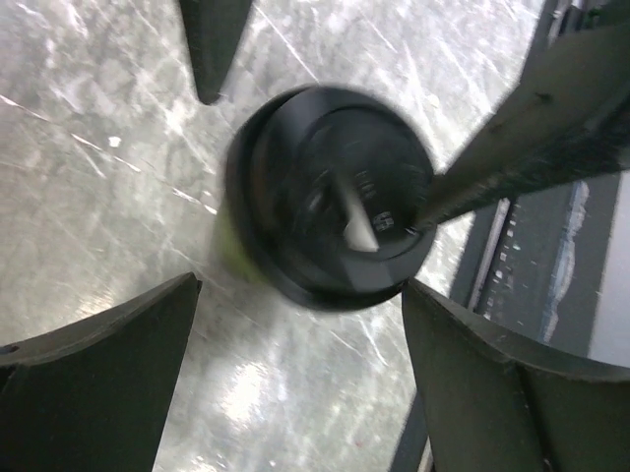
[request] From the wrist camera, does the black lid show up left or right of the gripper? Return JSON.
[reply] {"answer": "right"}
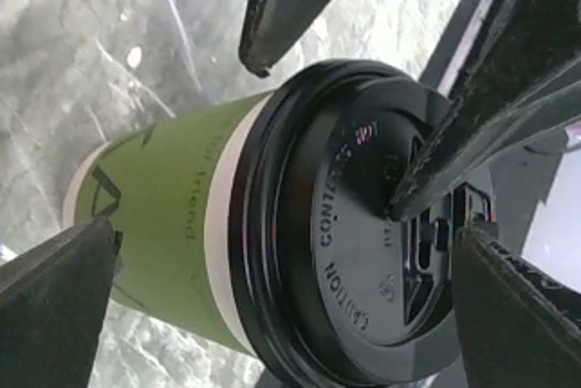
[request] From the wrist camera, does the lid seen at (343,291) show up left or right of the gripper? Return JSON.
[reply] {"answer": "right"}
